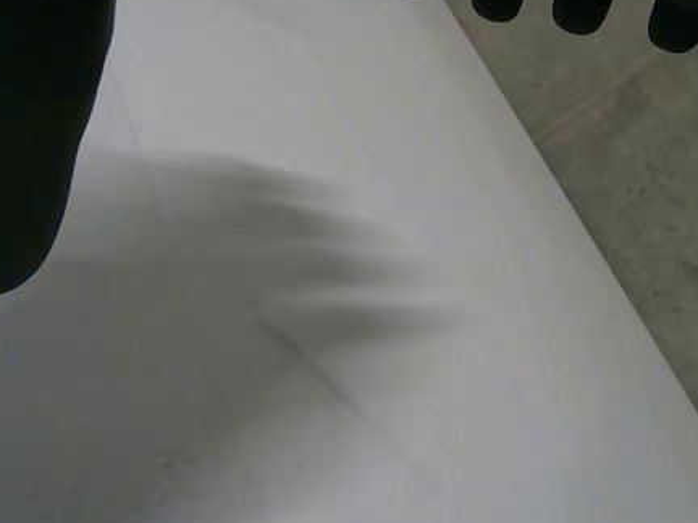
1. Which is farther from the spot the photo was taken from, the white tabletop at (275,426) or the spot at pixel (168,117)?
Out of the white tabletop at (275,426) and the spot at pixel (168,117), the one further from the camera is the spot at pixel (168,117).
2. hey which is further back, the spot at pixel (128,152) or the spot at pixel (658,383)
Seen from the camera, of the spot at pixel (128,152) and the spot at pixel (658,383) the further one is the spot at pixel (658,383).
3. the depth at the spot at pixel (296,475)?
Seen from the camera, the spot at pixel (296,475) lies at a depth of 17.1 cm.
